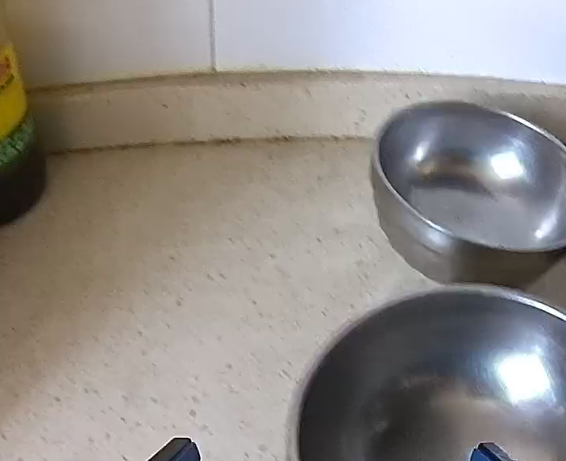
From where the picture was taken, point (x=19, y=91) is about 12 inches away.
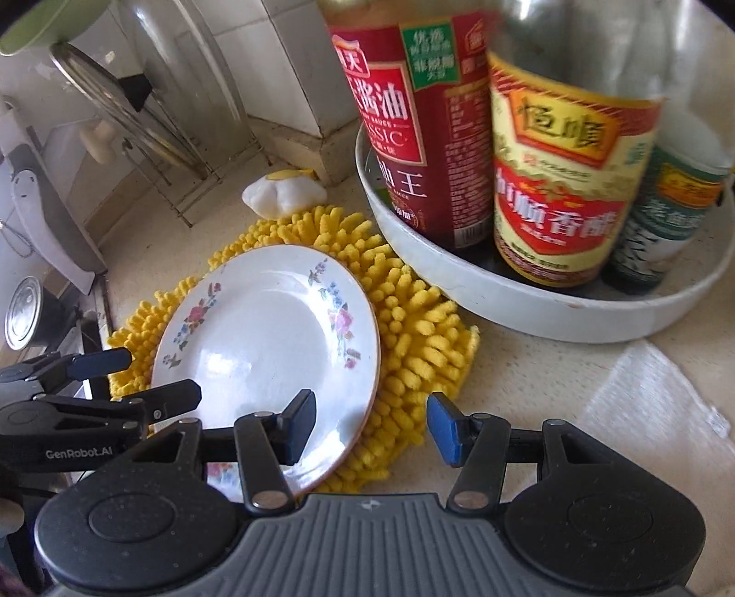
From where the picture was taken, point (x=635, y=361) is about 6 inches away.
